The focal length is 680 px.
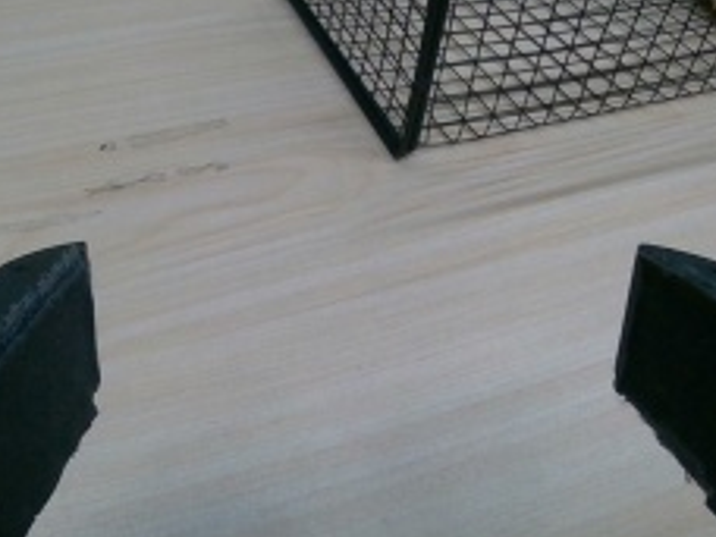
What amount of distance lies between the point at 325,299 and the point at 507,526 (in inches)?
3.28

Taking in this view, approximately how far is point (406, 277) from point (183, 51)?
0.165 meters

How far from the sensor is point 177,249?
0.743 feet

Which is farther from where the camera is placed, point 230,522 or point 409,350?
point 409,350

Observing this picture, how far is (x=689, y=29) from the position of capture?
349mm

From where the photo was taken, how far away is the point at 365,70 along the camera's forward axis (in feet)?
0.993

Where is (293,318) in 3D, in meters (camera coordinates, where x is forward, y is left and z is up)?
(0.212, 0.020, -0.016)

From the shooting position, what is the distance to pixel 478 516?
0.176 m

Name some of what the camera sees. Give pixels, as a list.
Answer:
- basket (419, 36)

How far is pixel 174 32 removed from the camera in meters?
0.320

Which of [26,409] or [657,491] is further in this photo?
[657,491]

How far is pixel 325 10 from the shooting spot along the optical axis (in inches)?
13.31

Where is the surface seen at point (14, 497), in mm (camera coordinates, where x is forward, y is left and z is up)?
(71, 37, -25)

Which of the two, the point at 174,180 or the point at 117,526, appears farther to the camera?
the point at 174,180

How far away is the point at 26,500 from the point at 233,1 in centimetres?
31.8

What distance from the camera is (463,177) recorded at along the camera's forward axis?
0.262 meters

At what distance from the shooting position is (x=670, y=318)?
0.308 ft

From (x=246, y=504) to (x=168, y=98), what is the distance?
0.593 feet
